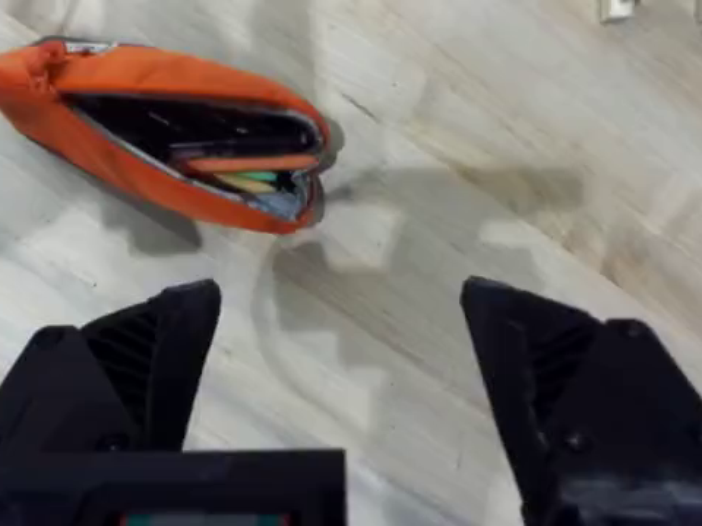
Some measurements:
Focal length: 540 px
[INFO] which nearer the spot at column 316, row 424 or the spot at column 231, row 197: spot at column 231, row 197
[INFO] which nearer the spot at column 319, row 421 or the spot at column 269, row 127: spot at column 269, row 127
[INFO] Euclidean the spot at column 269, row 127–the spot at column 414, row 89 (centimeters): 11.4
